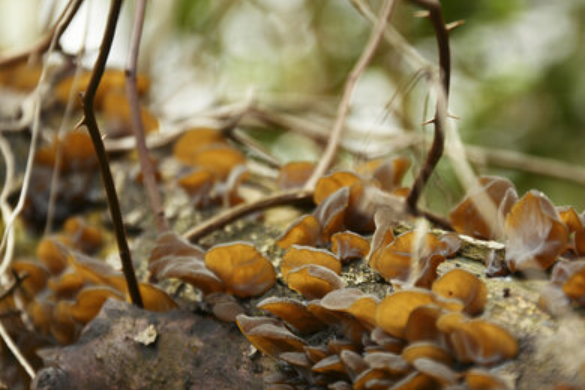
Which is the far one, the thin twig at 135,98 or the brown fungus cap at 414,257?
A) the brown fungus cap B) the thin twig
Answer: B
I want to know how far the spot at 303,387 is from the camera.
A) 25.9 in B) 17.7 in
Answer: B
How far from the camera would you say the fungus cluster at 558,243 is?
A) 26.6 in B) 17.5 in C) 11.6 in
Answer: B
